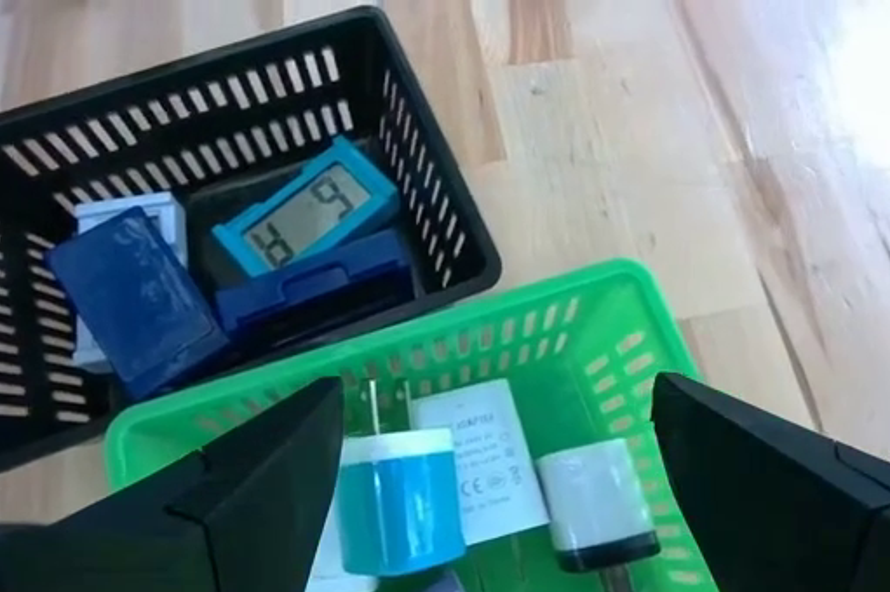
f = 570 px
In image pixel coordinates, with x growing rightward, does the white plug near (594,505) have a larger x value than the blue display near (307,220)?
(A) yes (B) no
(A) yes
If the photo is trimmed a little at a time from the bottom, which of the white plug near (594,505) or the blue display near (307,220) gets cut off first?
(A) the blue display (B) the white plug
(B) the white plug
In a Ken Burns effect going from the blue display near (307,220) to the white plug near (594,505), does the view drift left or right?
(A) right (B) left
(A) right
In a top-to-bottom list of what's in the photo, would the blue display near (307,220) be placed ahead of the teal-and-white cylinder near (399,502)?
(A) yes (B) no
(A) yes
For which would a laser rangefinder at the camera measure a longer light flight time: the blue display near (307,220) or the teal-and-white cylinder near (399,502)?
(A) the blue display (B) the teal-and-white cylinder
(A) the blue display
